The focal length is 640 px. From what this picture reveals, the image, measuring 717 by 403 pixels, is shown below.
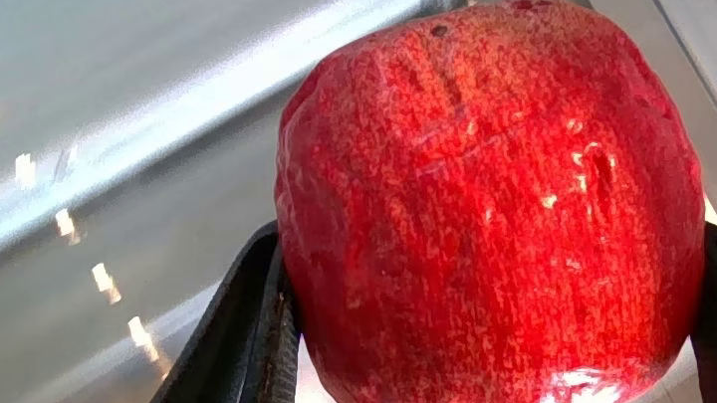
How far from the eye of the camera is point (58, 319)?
0.29 m

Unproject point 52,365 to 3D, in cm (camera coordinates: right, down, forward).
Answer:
(-13.3, 7.2, 29.1)

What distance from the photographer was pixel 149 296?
0.30 meters

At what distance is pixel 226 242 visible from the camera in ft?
0.98

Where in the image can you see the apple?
[487, 223]

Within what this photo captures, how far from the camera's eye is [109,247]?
0.30 m

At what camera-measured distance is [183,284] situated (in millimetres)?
297

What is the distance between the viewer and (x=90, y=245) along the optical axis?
11.56 inches

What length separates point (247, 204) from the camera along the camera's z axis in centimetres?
30.1

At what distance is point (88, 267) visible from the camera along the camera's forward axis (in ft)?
0.97
